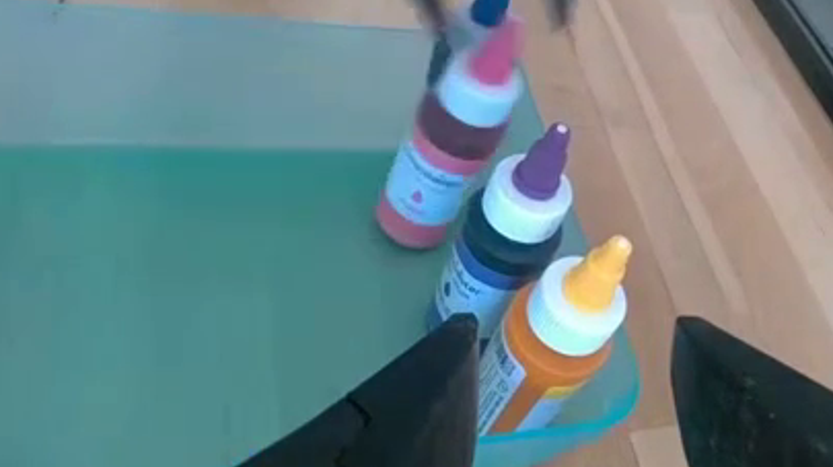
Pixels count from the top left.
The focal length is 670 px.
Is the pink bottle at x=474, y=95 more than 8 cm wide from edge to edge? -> no
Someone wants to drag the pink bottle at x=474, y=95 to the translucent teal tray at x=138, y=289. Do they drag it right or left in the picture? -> left
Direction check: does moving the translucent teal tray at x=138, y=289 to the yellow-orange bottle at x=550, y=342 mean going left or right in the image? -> right
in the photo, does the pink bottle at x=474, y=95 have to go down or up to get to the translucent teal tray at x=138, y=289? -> down
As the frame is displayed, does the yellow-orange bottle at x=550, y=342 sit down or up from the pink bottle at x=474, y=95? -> down
